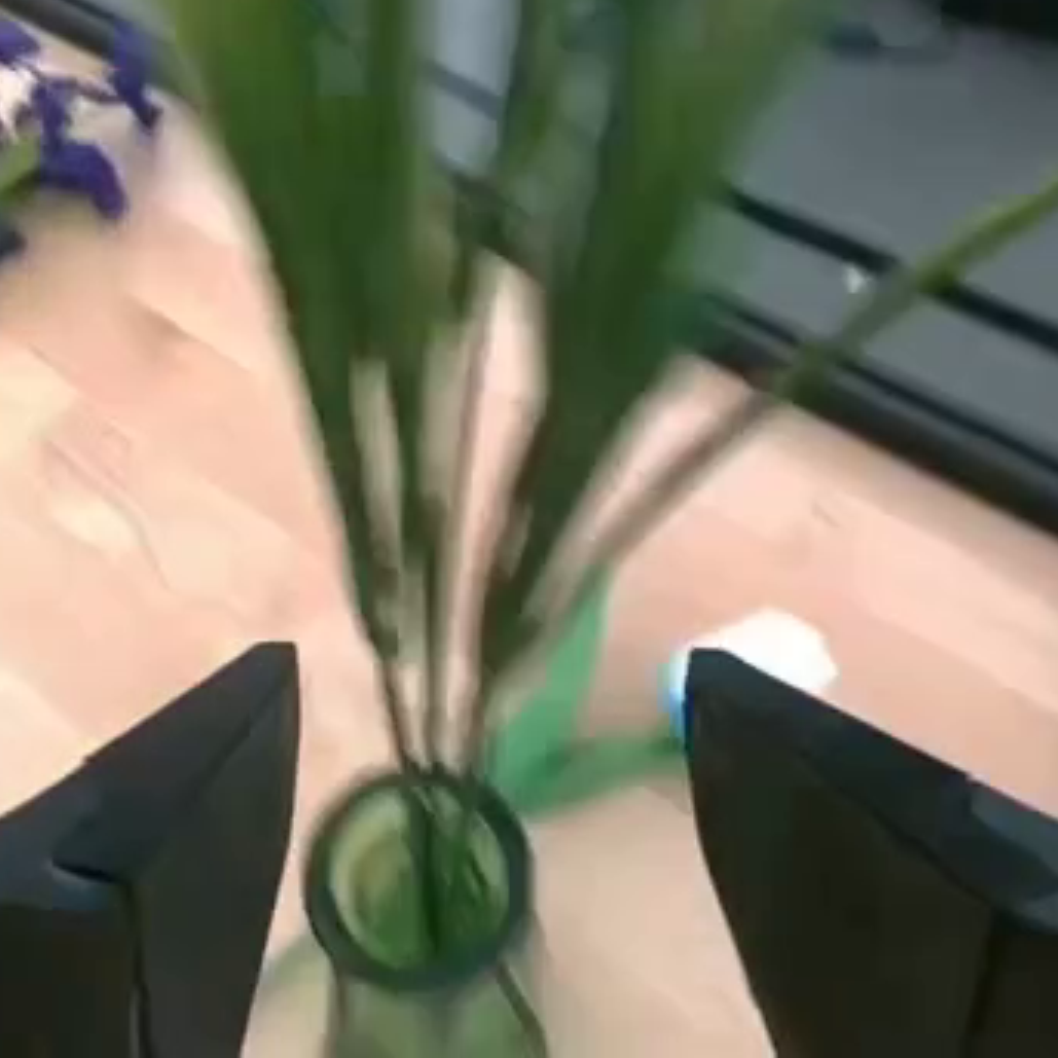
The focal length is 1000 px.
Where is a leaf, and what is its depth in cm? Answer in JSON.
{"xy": [538, 732], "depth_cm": 28.4}
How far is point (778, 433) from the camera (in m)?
0.36
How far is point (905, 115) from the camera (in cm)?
178.2
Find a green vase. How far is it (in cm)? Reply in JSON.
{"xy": [421, 936], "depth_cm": 15.8}
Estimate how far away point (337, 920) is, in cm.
15.4
